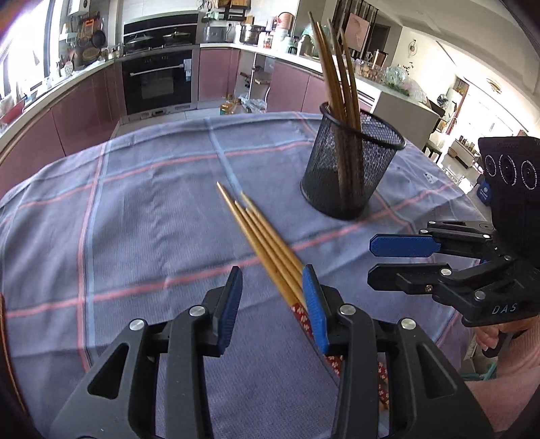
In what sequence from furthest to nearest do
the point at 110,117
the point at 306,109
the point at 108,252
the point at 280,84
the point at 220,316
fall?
the point at 110,117 > the point at 280,84 > the point at 306,109 > the point at 108,252 > the point at 220,316

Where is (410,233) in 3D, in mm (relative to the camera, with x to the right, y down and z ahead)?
(166, 17, 209)

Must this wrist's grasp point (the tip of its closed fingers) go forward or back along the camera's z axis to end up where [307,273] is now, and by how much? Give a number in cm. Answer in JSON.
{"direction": "back", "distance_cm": 1.9}

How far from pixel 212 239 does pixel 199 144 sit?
0.16 metres

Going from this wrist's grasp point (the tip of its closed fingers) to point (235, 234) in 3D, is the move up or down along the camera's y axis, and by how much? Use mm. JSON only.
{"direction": "up", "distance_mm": 21}

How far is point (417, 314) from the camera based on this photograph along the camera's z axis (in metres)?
0.15

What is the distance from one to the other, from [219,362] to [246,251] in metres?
0.09

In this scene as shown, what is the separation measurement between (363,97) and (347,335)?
0.79 meters

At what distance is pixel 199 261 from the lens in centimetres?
15.6

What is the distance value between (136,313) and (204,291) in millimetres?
56

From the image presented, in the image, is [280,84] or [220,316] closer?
[220,316]

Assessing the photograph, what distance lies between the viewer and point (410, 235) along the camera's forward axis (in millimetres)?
130

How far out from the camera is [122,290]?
0.404 feet

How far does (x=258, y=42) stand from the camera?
1.43 metres

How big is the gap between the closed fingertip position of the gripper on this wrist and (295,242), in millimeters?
60

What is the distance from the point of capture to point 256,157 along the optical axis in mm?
262

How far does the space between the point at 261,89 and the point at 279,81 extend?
0.44 metres

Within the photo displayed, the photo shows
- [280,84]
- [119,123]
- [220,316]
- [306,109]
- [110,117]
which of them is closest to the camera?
[220,316]

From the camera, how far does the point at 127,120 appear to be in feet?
5.56

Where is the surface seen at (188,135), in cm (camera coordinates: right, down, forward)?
(-12.0, -11.9, 26.6)

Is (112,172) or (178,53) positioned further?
(178,53)

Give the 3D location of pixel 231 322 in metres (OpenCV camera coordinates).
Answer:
(-0.019, 0.047, 0.086)

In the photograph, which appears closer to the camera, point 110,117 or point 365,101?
point 365,101

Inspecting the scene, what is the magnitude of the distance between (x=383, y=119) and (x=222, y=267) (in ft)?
2.54

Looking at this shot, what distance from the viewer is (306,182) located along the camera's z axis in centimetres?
22.2

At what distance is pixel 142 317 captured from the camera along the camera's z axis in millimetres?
115

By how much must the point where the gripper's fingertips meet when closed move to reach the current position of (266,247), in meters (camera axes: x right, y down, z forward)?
(-0.005, -0.011, 0.043)
